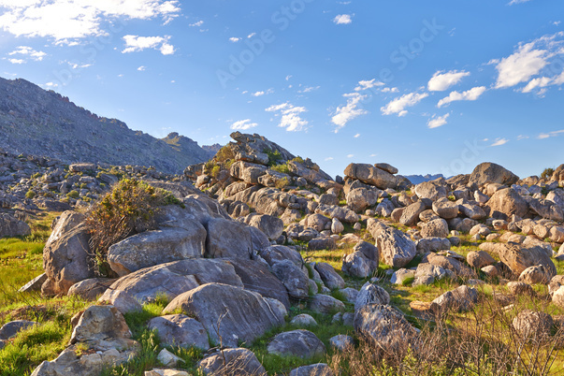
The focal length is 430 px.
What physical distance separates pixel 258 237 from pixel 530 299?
11.5 meters

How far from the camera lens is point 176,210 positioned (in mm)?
15895

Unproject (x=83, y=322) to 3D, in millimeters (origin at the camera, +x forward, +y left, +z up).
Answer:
(8457, 3738, -2590)

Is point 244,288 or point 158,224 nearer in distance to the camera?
point 244,288

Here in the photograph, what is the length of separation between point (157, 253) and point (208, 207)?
18.7 ft

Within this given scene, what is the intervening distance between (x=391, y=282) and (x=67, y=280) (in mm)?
14567

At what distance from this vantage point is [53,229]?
16232 mm

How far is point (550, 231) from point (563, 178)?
766 inches

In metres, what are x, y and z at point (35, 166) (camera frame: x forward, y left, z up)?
(83.00, 43.91, 3.36)

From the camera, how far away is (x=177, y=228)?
49.4 ft

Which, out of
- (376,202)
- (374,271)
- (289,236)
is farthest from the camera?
(376,202)

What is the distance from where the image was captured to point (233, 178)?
48536 mm

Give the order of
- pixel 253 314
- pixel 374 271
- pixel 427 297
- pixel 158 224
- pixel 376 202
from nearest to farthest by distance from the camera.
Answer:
pixel 253 314 < pixel 158 224 < pixel 427 297 < pixel 374 271 < pixel 376 202

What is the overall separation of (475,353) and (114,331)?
22.0ft

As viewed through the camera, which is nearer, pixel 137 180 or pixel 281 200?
pixel 137 180

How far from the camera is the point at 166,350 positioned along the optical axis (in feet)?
27.8

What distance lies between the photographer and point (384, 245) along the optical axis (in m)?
25.5

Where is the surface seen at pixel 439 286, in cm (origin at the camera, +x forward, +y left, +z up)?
(1924, -739, -464)

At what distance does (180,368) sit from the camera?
8057mm

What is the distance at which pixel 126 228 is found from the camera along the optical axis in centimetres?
1466

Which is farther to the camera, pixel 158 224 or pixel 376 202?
pixel 376 202

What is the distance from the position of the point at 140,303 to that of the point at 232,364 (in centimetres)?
349

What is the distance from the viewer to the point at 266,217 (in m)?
27.7
